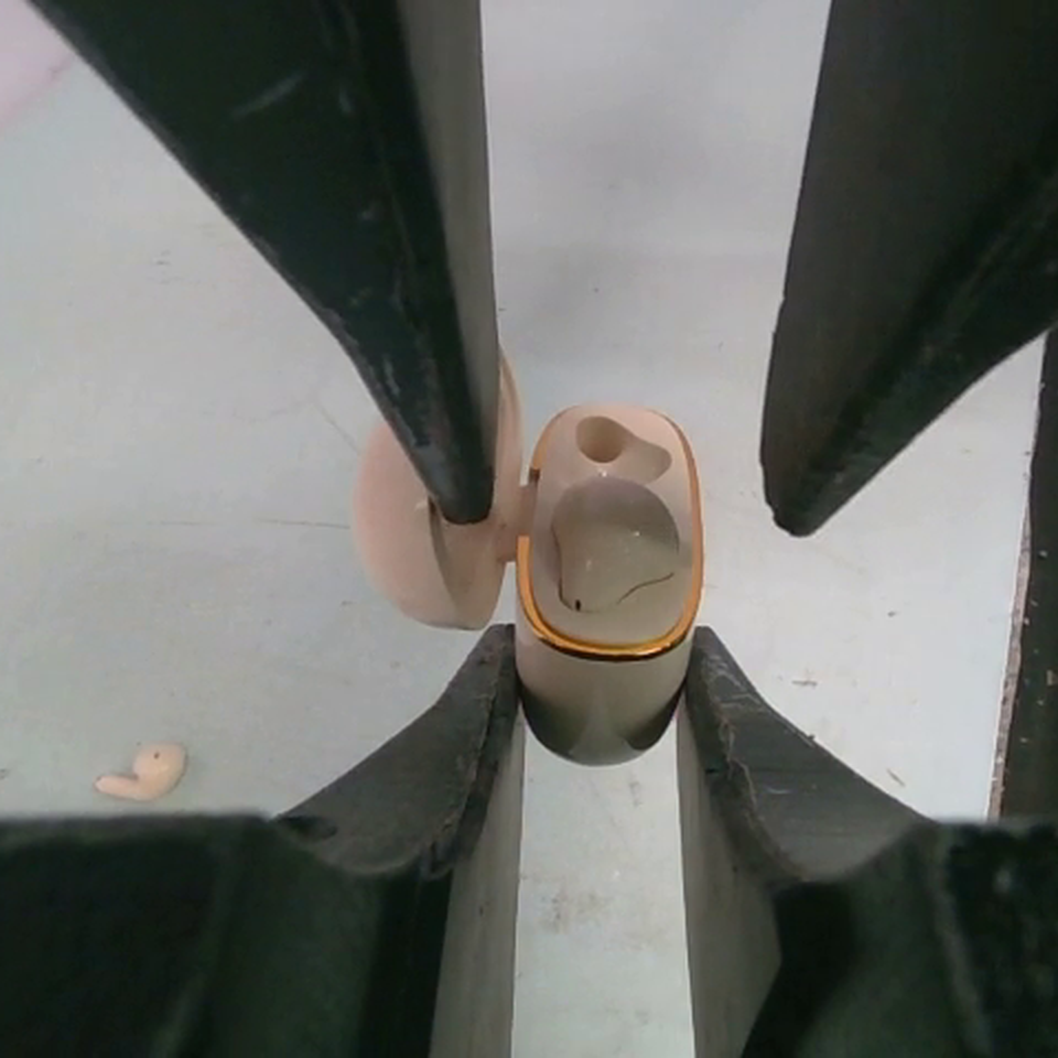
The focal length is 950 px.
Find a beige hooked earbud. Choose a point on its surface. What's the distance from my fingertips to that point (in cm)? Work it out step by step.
Where the fingertips would meet: at (612, 643), depth ≈ 14.9 cm
Beige hooked earbud: at (157, 770), depth ≈ 31.4 cm
Ahead = object depth − fingertip depth = 31.4 − 14.9 = 16.5 cm
Right of the fingertips ≈ -15.5 cm
Down from the fingertips ≈ 6.2 cm
Distance = √(ahead² + right² + down²) = √(16.5² + (-15.5)² + 6.2²) = 23.5 cm
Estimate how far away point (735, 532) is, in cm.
33.1
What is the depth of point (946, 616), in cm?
29.6
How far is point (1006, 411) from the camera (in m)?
0.339
